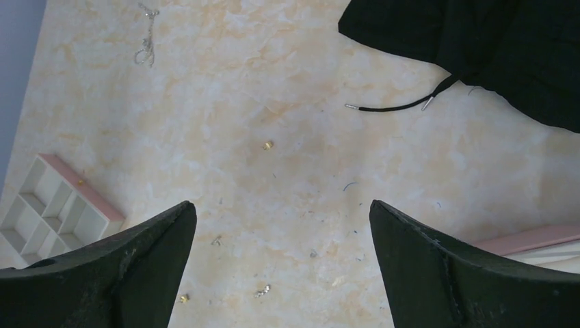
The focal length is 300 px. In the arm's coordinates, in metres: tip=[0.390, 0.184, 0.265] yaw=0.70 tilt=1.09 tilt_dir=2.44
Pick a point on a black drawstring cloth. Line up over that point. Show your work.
Black drawstring cloth: at (492, 42)
Going straight down, the gripper lands at: (345, 217)
Gap right in the image ≈ 0.167 m
Gap up in the image ≈ 0.178 m
Image right, in the arm's axes = (cos(yaw), sin(yaw)) = (cos(0.70), sin(0.70)) = (0.765, 0.644)
Image up, in the arm's axes = (-sin(yaw), cos(yaw)) = (-0.644, 0.765)
Move = gap right · image right + gap up · image up = 0.167 · (0.765, 0.644) + 0.178 · (-0.644, 0.765) = (0.013, 0.244) m
Target = tip + move = (0.390, 0.184) + (0.013, 0.244) = (0.403, 0.428) m
Length of the move = √(0.013² + 0.244²) = 0.244 m
Lined up before the move (within 0.02 m)? 0.244 ≥ 0.02, so no
